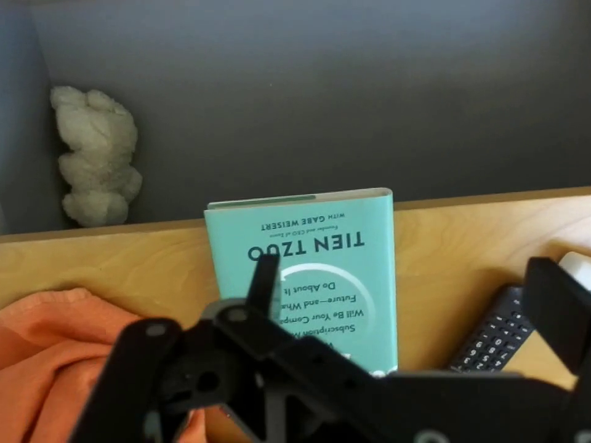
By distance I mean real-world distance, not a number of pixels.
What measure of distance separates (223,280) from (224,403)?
0.291 metres

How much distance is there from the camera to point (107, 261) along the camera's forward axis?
0.435 m

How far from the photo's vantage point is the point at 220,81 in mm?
593

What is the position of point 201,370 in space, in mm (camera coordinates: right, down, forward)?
(-23, 37, 113)

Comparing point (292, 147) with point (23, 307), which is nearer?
point (23, 307)

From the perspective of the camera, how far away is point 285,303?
1.343ft

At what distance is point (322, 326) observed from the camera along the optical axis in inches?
16.43

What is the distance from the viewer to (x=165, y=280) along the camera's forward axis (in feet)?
1.443

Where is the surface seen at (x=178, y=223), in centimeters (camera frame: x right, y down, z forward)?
(-11.0, 0.2, 43.1)

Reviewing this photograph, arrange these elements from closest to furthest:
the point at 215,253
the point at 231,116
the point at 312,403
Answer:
the point at 312,403 < the point at 215,253 < the point at 231,116

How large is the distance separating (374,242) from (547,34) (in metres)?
0.379

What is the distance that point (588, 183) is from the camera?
605 mm

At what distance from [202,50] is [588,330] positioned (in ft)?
1.831

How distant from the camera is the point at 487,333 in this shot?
413mm

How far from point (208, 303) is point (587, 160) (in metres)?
0.528

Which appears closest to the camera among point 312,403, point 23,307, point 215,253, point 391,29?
point 312,403

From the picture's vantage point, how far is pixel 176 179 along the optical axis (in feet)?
2.126

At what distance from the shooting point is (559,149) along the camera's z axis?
0.592 m

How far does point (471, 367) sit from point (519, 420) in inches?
15.15

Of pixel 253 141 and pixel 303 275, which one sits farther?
pixel 253 141

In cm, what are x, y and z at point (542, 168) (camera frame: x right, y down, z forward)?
(33.7, -7.3, 60.4)

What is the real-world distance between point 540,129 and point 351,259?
14.61 inches

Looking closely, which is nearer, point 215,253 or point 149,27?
point 215,253
